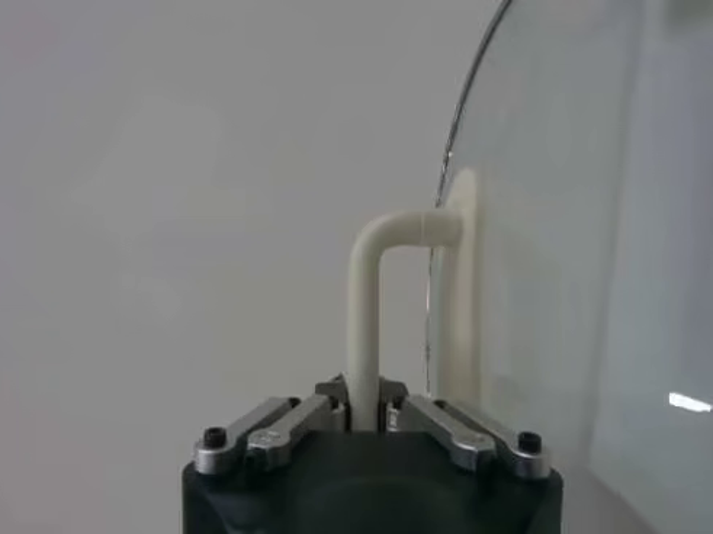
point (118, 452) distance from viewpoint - 23.9 in
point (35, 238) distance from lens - 23.8 in
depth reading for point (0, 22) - 23.6 in
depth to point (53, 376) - 23.8 in
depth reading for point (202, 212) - 23.6 in
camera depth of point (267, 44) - 23.5 in
